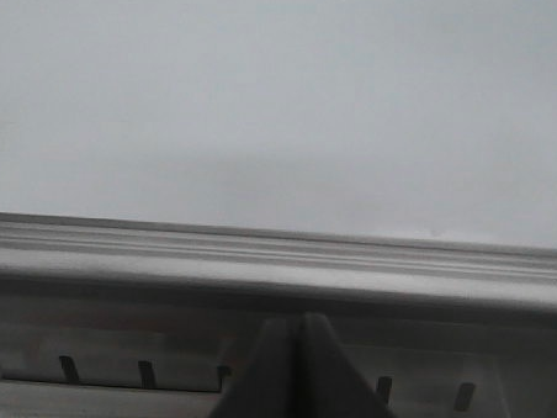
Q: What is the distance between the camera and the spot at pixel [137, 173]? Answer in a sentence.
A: I'd estimate 19.6 centimeters.
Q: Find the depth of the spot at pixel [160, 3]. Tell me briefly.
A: Close to 19.8 centimeters.
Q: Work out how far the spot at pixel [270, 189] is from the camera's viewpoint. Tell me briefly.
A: Roughly 19.4 centimeters from the viewpoint.
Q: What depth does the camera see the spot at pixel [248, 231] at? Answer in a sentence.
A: That's 19.6 centimeters.
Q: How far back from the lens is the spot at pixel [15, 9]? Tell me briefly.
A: Looks like 20.1 centimeters.
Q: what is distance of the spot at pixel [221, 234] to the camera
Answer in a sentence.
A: The spot at pixel [221, 234] sits about 19.7 centimeters away.
